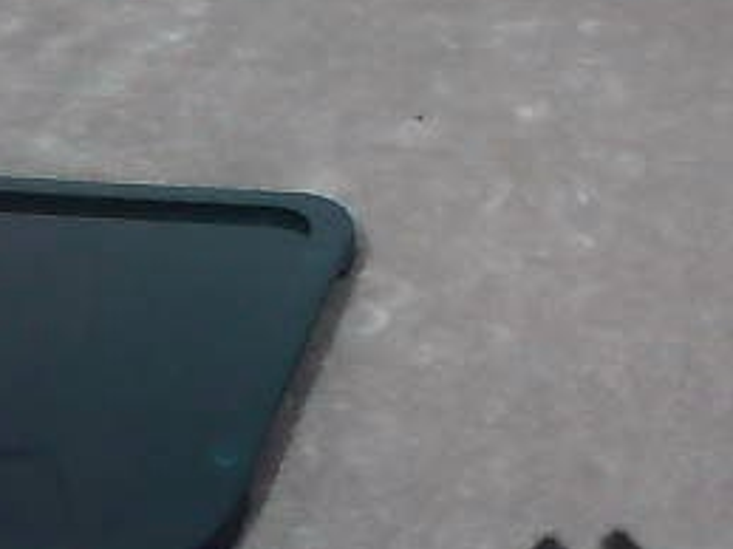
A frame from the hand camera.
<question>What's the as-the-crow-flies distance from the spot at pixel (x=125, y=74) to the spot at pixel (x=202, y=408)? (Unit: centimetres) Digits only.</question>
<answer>21.3</answer>
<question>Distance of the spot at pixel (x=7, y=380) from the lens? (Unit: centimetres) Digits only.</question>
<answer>34.1</answer>
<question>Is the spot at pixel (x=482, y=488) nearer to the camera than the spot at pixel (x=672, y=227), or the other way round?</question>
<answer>spot at pixel (x=482, y=488)</answer>
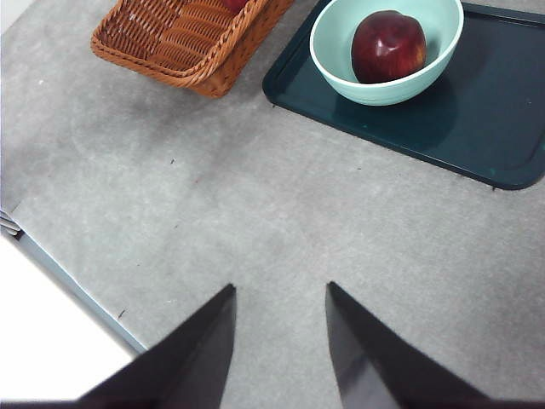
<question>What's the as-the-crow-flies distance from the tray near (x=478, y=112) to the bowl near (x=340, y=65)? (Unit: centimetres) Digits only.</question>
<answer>12.6</answer>
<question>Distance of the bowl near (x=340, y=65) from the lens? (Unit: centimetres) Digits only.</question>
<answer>35.7</answer>
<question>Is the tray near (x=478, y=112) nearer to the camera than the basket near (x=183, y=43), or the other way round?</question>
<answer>tray</answer>
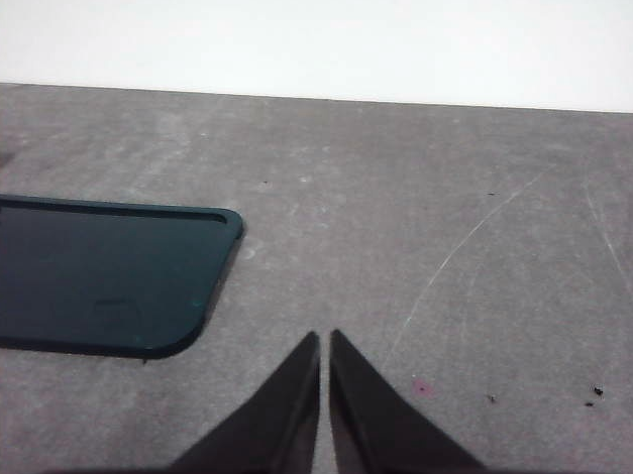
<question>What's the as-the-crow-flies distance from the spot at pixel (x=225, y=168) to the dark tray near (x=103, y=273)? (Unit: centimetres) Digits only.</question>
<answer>19.3</answer>
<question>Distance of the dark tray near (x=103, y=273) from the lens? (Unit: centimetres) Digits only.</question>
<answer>32.5</answer>
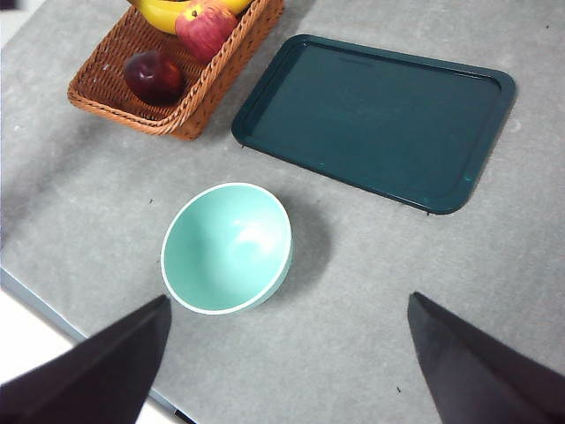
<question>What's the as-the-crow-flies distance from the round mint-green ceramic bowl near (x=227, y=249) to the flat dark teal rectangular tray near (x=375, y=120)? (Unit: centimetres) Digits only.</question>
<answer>20.2</answer>
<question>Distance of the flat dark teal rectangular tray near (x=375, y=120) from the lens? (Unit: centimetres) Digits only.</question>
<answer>41.4</answer>
